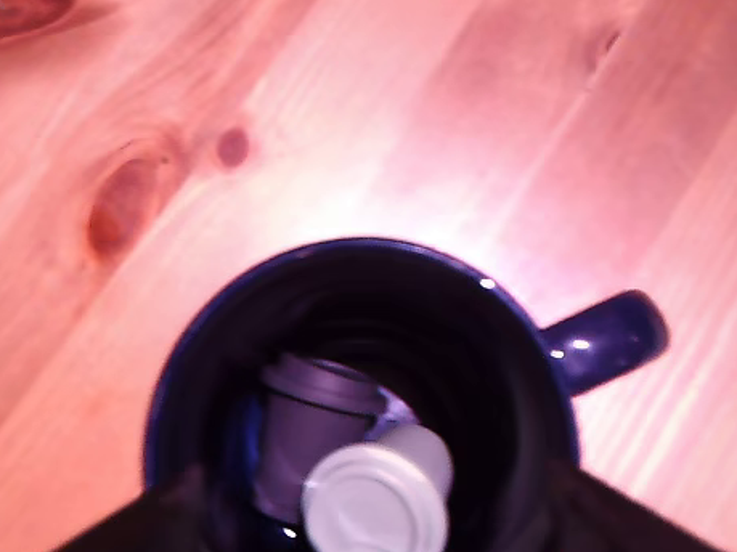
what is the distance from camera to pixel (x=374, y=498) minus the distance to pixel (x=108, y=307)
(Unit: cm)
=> approx. -6.1 centimetres
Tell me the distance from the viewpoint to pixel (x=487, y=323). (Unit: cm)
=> approx. 15.1 centimetres
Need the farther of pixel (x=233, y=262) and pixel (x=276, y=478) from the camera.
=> pixel (x=233, y=262)
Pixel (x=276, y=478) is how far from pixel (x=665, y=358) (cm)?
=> approx. 13.0 centimetres
